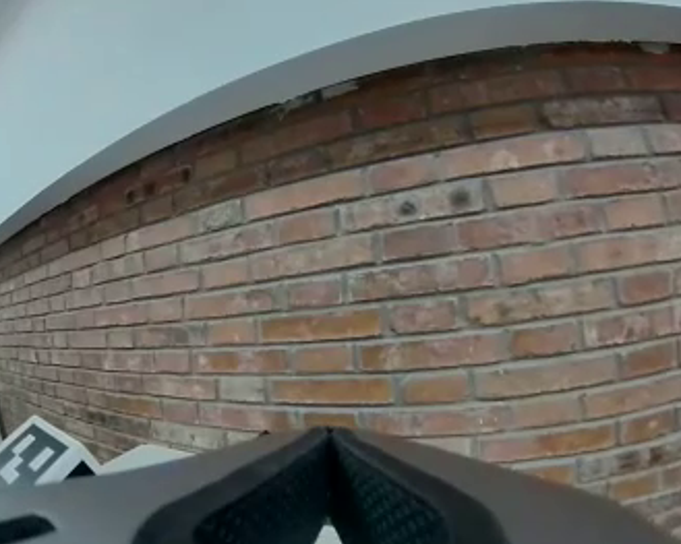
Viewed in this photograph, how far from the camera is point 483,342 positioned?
1.519 feet

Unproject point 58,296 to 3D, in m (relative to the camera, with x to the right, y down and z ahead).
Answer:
(-0.913, 0.079, 0.802)

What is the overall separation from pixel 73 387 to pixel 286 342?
82.8 centimetres

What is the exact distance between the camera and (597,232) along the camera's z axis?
413mm

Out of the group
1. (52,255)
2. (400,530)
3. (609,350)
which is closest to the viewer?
(400,530)

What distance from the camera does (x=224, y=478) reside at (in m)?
0.068

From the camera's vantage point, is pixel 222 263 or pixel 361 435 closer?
pixel 361 435

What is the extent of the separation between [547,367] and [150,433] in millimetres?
887

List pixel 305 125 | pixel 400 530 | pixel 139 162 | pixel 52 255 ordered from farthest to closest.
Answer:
1. pixel 52 255
2. pixel 139 162
3. pixel 305 125
4. pixel 400 530

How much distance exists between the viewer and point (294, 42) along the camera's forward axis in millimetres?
405

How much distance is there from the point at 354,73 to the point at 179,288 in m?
0.552

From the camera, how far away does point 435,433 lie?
1.572ft

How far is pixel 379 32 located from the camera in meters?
0.374

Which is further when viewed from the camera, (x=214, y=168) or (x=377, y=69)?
(x=214, y=168)

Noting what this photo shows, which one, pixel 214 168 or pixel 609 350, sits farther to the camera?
pixel 214 168

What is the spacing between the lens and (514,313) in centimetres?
45.0

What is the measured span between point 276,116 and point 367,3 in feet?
0.891

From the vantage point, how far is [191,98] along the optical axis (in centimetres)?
45.9

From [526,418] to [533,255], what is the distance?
262mm

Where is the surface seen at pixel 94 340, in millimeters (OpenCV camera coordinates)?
(-701, 194, 738)

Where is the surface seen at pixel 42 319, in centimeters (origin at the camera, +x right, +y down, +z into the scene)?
(-106.0, 16.8, 84.5)

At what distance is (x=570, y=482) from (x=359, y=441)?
0.586 metres

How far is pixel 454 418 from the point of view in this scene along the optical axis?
472 millimetres
